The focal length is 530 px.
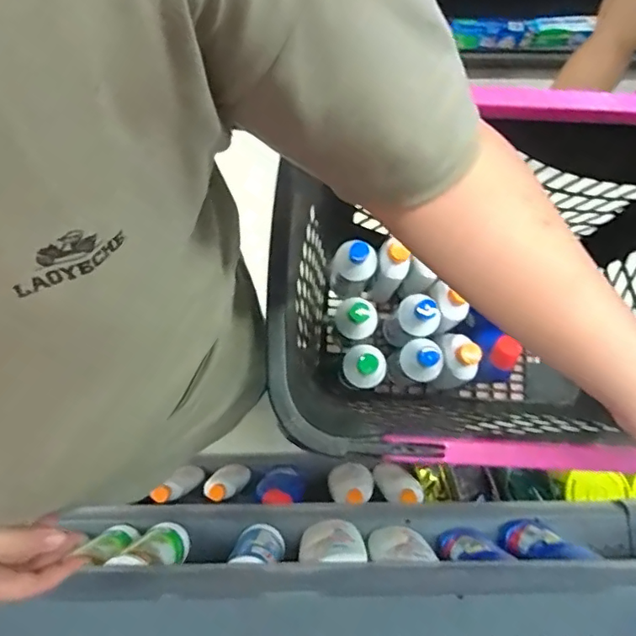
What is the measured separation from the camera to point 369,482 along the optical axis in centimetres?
106.2

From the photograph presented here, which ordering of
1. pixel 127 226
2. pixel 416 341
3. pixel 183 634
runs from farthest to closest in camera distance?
pixel 416 341, pixel 183 634, pixel 127 226

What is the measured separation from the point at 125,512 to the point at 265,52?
873 millimetres

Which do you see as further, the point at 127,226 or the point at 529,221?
the point at 529,221

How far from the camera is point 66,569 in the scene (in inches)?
18.12

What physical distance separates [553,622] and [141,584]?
1.419 ft

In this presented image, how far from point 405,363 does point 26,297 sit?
59.6 cm

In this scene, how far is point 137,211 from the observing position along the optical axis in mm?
224

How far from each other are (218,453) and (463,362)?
2.460 feet

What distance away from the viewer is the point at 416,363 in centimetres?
73.2

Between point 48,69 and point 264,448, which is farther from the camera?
point 264,448

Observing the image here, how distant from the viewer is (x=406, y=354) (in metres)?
0.748

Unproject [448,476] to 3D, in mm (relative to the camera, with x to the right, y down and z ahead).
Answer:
(293, 354, 1192)

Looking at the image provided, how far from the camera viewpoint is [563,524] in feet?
2.923

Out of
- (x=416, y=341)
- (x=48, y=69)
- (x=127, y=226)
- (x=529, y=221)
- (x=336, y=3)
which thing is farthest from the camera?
(x=416, y=341)

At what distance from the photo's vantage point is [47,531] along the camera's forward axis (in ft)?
1.414

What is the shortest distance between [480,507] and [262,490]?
1.355 feet

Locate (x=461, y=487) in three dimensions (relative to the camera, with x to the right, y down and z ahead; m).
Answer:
(0.319, 0.376, 1.183)

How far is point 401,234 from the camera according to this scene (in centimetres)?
37.0

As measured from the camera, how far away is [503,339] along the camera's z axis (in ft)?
2.320

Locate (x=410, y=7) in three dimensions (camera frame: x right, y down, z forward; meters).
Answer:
(0.045, -0.150, 0.250)

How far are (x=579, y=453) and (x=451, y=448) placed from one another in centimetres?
11.9

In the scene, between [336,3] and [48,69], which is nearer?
[48,69]
